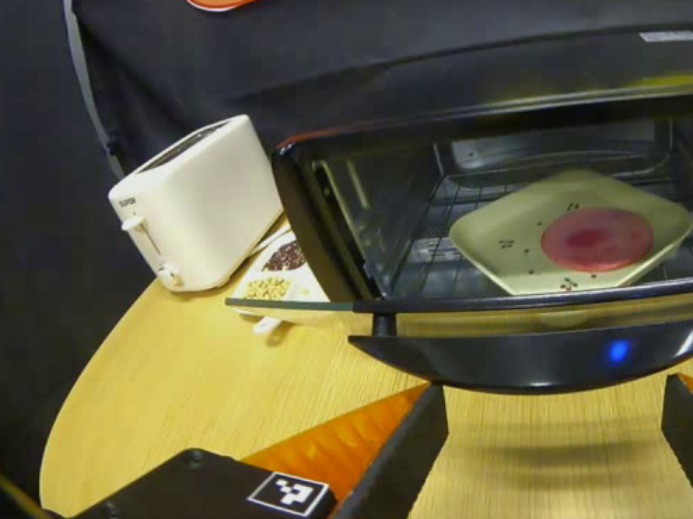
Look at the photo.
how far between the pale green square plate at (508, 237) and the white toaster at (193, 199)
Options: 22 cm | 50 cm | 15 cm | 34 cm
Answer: 34 cm
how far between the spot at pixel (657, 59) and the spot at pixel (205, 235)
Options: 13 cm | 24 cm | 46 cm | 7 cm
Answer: 46 cm
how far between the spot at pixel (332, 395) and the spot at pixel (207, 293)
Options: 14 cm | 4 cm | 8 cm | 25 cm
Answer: 25 cm
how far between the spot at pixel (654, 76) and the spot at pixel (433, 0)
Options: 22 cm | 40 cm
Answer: 40 cm
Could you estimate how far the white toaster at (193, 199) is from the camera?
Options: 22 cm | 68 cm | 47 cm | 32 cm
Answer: 47 cm
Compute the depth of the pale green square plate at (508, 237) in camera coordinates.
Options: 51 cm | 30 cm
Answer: 30 cm
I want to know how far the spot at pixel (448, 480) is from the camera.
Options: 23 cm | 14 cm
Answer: 23 cm
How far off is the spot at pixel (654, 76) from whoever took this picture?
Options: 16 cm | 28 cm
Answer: 16 cm
